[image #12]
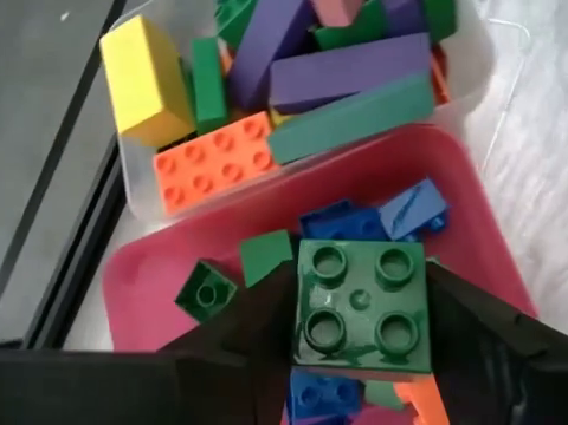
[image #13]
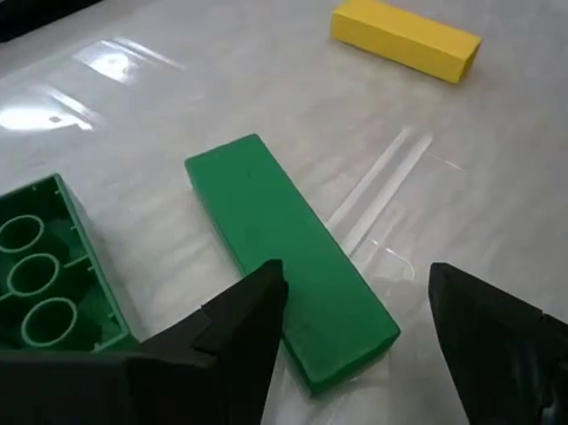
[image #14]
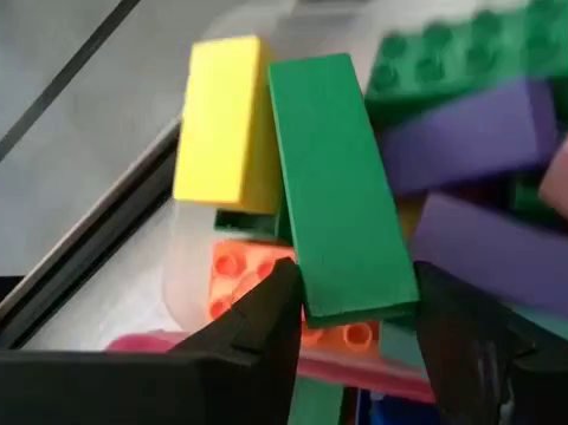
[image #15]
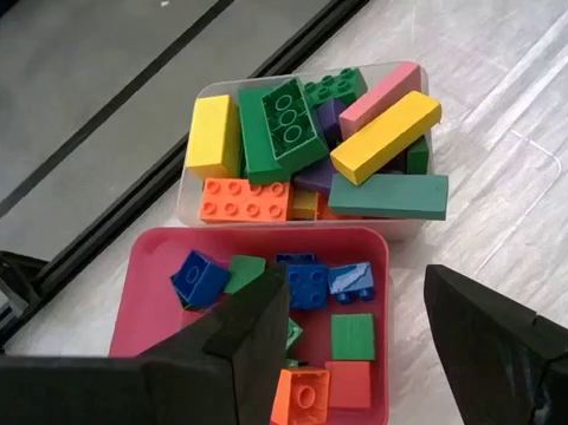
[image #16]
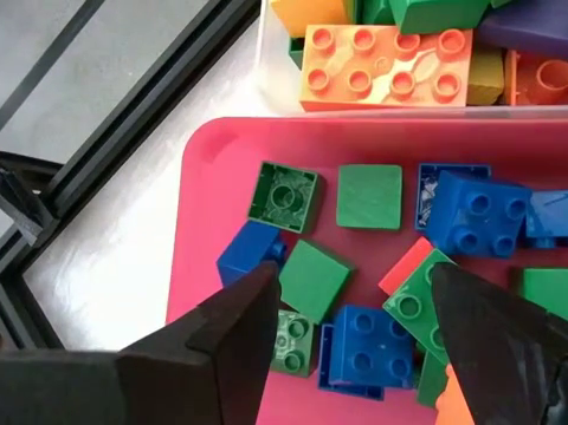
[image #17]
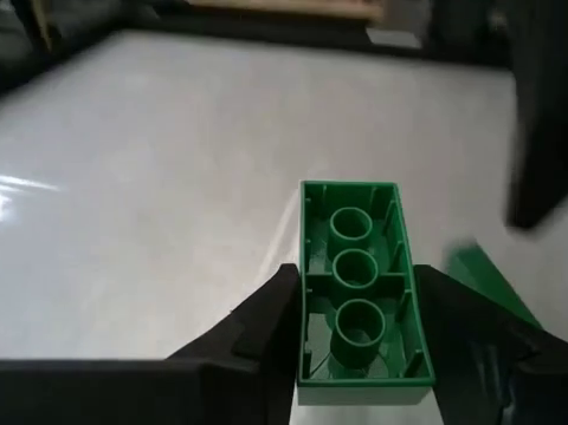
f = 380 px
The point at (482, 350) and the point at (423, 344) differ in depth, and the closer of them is the point at (482, 350).
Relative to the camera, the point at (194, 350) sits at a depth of 0.062 metres.
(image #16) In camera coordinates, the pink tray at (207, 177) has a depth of 0.182 metres.
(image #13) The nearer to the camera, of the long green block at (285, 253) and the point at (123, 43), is the long green block at (285, 253).
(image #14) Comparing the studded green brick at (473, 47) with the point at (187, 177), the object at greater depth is the point at (187, 177).
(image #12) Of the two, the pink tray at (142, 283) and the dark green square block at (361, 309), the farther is the pink tray.
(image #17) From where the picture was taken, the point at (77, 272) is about 0.196 metres away.
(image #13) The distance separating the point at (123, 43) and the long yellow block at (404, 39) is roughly 0.145 metres.
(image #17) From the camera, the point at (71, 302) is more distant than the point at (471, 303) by 0.109 metres.
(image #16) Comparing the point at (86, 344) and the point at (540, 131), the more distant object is the point at (86, 344).
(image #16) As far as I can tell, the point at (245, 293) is 0.085 metres from the camera.
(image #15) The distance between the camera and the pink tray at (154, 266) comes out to 0.304 metres.
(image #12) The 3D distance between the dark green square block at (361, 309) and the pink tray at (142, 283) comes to 0.161 metres.
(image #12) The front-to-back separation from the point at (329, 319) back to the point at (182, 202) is 0.100 metres.
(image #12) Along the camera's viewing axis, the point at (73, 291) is 0.284 metres out.
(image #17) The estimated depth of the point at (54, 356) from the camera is 0.165 metres.
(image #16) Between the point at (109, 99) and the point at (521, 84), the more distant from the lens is the point at (109, 99).
